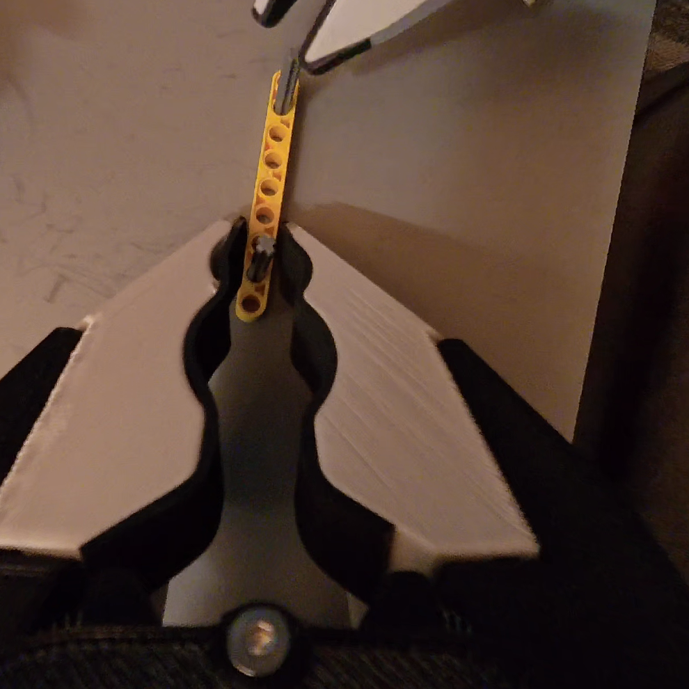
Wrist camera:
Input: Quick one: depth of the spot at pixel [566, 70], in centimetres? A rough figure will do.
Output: The camera is 18 cm from the spot at pixel [566, 70].
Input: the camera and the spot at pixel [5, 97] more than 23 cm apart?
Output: no
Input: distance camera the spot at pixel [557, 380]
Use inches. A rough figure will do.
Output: Approximately 7 in.
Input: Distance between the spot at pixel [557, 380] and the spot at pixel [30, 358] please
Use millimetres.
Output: ~135 mm
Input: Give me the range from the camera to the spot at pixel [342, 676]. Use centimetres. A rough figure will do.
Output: Its depth is about 5 cm.
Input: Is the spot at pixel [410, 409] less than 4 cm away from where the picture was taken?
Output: no
